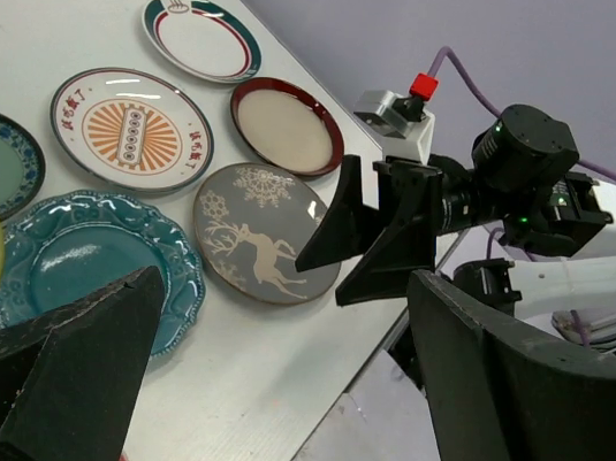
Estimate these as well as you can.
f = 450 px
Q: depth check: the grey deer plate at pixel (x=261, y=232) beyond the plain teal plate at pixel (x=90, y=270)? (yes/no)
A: Yes
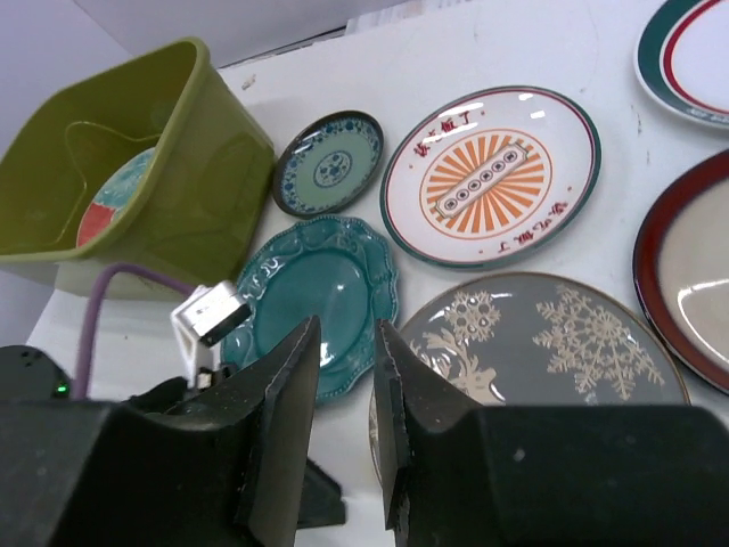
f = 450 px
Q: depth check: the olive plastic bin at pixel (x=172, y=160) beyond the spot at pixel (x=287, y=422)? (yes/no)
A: Yes
